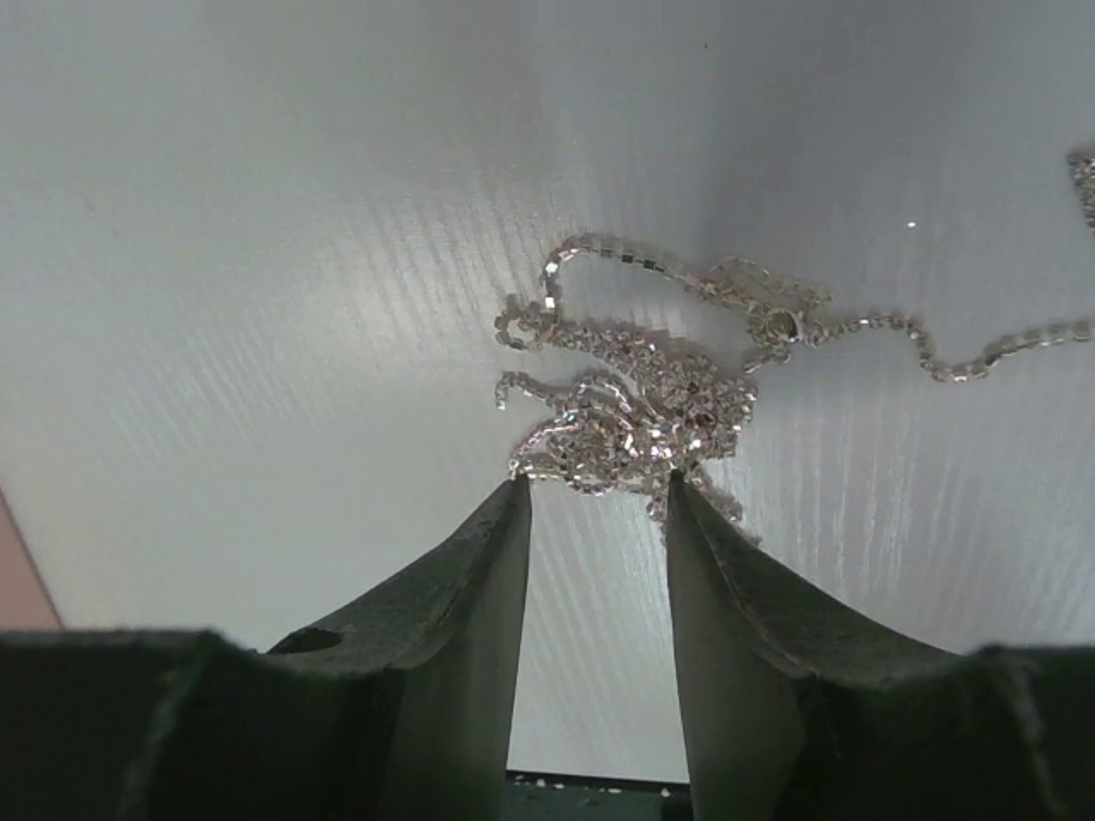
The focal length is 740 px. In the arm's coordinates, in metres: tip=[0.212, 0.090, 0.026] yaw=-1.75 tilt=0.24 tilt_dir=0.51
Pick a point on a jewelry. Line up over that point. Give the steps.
Jewelry: at (621, 437)
Spot straight below the gripper: (610, 431)
Error right in the picture ≈ 0.003 m
Error up in the picture ≈ 0.000 m
Picture right, in the arm's axes = (cos(yaw), sin(yaw)) = (cos(-1.75), sin(-1.75)) = (-0.178, -0.984)
Picture up, in the arm's axes = (-sin(yaw), cos(yaw)) = (0.984, -0.178)
Move = error right · picture right + error up · picture up = 0.003 · (-0.178, -0.984) + 0.000 · (0.984, -0.178) = (-0.001, -0.003) m
New position = tip + move = (0.212, 0.090) + (-0.001, -0.003) = (0.211, 0.087) m
Length of the move = √((-0.001)² + (-0.003)²) = 0.003 m
Lined up before moving (within 0.02 m)? 0.003 < 0.02, so yes
